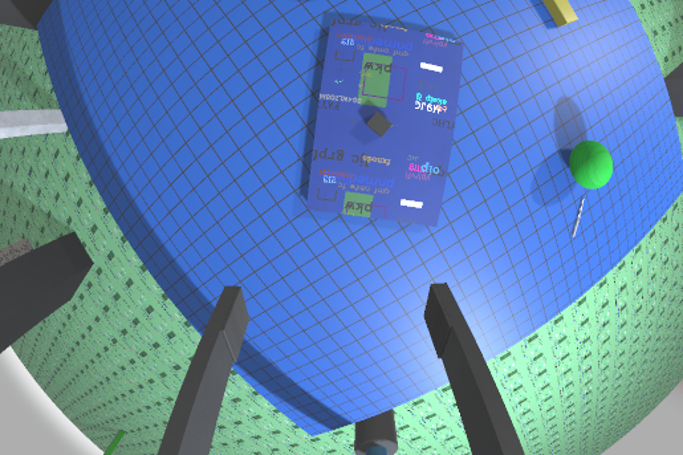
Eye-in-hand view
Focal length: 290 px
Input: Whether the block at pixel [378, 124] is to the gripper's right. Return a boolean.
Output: True
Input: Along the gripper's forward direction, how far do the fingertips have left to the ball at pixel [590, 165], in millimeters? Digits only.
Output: 179
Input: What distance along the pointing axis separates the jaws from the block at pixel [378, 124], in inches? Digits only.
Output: 8.9
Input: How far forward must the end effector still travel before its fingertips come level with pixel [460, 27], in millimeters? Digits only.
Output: 272
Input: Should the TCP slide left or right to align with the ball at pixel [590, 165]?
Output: right
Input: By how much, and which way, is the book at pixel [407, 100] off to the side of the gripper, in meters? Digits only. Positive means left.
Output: -0.082
